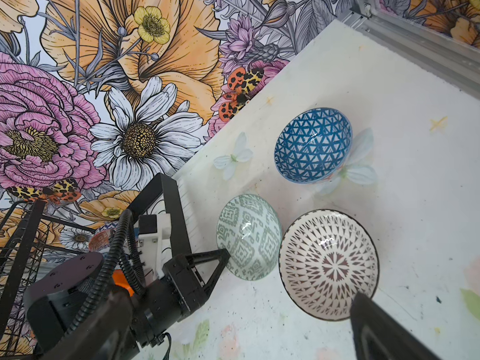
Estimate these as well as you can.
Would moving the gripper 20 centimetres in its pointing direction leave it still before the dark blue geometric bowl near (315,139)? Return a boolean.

true

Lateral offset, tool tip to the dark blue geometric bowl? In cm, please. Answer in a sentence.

The TCP must translate sideways to align with the dark blue geometric bowl, by 12.6 centimetres to the right.

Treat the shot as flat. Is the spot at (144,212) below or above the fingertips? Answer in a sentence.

In the shot, the spot at (144,212) is above the fingertips.

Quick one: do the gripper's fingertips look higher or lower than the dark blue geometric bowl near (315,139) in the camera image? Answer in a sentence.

The gripper's fingertips are lower in the camera image.

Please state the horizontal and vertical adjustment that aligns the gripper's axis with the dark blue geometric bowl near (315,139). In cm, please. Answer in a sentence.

The sideways and vertical offset from the gripper's axis to the dark blue geometric bowl near (315,139) is 12.6 centimetres to the right and 3.3 centimetres down.

